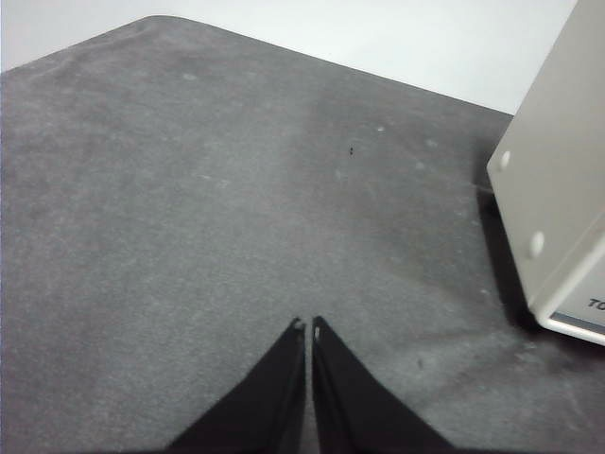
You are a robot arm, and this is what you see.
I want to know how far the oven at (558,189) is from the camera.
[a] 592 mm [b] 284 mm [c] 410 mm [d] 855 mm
[b]
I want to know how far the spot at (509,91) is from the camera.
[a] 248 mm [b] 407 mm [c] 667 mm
[c]
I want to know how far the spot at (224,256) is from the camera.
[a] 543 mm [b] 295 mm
[b]
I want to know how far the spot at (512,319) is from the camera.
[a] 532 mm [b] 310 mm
[b]
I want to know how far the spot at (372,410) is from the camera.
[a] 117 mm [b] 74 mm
[b]
